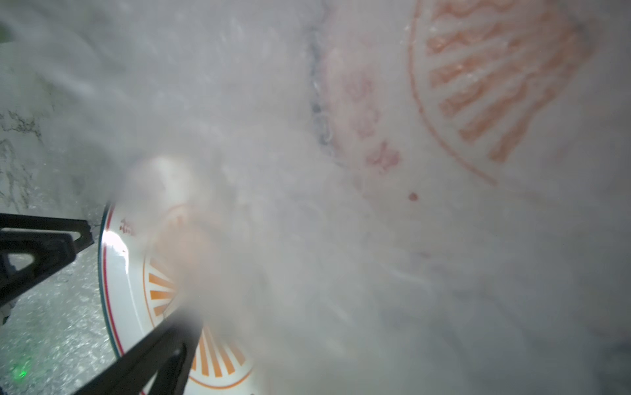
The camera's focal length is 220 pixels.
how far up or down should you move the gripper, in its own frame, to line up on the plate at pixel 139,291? 4.7 centimetres down
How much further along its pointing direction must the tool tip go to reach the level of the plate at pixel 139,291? approx. 5.3 centimetres
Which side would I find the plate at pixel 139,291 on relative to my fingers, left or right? left
